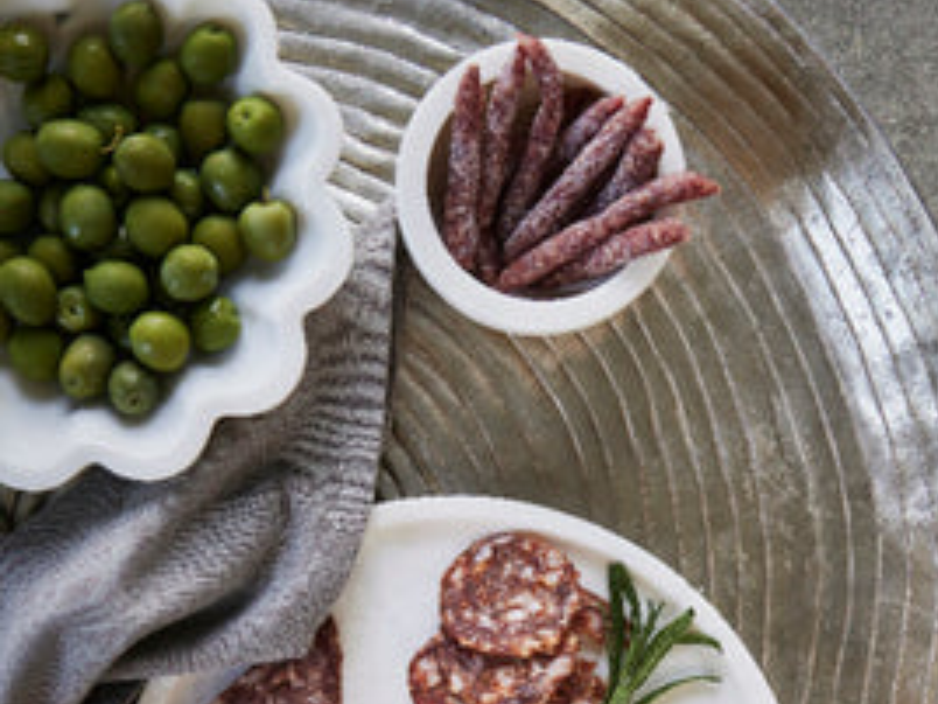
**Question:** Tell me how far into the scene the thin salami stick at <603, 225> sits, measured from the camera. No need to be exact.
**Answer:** 83 cm.

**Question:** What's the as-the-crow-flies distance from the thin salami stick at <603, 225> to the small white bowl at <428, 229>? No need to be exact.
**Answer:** 6 cm.

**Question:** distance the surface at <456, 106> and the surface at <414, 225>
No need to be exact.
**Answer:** 4 cm.

